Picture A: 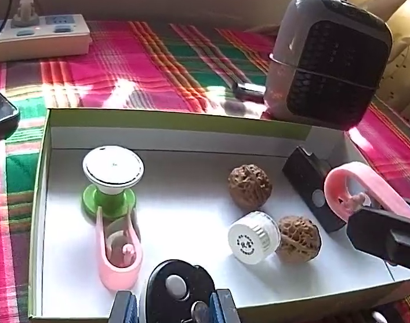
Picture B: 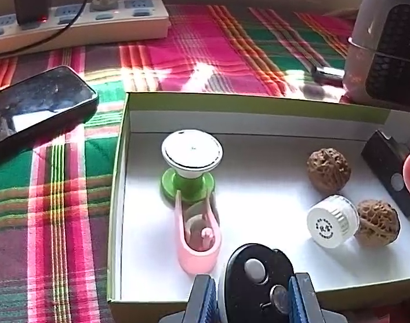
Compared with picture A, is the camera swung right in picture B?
no
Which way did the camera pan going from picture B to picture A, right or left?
right
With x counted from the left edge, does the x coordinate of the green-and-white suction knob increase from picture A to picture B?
yes
